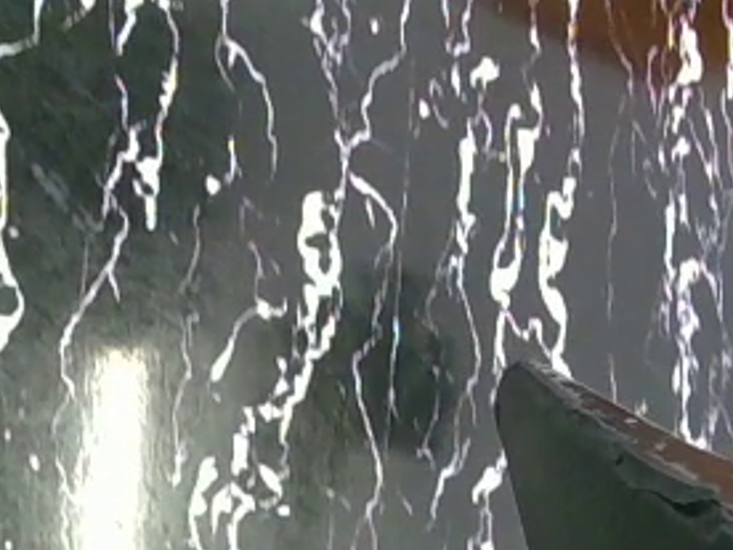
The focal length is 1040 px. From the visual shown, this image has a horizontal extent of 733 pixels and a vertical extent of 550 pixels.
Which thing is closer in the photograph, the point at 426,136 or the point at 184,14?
the point at 184,14

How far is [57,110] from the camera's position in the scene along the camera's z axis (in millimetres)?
374

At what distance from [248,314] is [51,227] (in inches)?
3.87

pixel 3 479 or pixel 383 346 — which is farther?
pixel 383 346

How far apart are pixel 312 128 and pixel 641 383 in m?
0.287

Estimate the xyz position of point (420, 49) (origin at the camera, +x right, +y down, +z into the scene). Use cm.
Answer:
(2.6, -11.2, 51.6)

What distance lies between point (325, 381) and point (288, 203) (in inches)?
3.19

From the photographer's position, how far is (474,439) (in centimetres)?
53.4

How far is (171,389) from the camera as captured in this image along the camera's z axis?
0.408 m

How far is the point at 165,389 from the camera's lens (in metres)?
0.406

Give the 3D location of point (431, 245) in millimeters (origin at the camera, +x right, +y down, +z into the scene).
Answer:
(30, -15, 516)

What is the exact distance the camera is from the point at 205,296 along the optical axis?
1.380 ft

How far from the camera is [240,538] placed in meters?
0.430

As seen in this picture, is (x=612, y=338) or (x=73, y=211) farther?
(x=612, y=338)

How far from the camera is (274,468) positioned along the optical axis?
444mm

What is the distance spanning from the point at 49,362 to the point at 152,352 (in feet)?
0.149

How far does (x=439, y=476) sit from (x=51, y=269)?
9.09 inches

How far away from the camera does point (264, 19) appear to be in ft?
1.463

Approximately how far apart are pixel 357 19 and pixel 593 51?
19.0 cm

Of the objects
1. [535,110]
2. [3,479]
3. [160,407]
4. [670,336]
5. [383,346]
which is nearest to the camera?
[3,479]

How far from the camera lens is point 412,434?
50.4 centimetres

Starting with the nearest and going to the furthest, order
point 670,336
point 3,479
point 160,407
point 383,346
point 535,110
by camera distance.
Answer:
point 3,479
point 160,407
point 383,346
point 535,110
point 670,336

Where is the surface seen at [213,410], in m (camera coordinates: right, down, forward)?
(-0.063, 0.055, 0.423)
